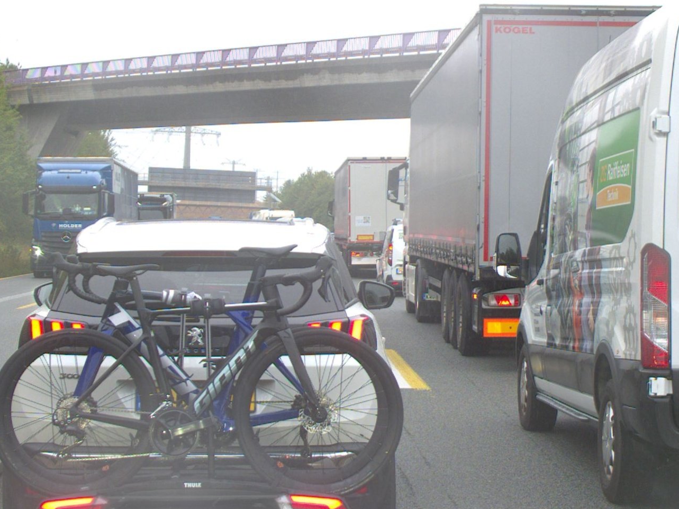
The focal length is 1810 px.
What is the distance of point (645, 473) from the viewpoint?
358 inches

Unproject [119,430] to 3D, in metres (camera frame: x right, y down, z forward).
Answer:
(-0.86, 0.69, 7.12)

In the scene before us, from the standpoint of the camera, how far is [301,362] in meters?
7.19

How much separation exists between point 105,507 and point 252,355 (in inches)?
33.7

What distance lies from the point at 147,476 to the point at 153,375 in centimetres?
47

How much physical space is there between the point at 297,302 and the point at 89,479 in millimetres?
1075

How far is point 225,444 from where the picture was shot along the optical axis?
23.5 ft

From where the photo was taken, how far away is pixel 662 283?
29.9 feet

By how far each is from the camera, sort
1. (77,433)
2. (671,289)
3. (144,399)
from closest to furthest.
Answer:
(77,433), (144,399), (671,289)

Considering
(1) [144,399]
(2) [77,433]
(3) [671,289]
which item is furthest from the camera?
(3) [671,289]

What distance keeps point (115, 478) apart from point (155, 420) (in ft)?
0.99

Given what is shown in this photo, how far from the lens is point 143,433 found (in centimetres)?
714

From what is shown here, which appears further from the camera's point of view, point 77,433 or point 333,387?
point 333,387

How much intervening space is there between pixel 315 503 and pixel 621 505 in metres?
2.55

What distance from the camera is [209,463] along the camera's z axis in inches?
280

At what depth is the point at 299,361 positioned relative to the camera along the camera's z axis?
719 centimetres

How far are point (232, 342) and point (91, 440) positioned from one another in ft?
2.40

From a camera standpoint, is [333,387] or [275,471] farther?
[333,387]

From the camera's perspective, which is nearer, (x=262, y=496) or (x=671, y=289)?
(x=262, y=496)

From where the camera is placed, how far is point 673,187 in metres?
9.06

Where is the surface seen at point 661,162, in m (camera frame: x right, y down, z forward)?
(1.64, -0.47, 9.25)

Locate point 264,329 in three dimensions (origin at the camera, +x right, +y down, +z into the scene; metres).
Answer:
(-0.30, 0.30, 7.25)

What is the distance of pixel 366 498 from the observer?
715 centimetres
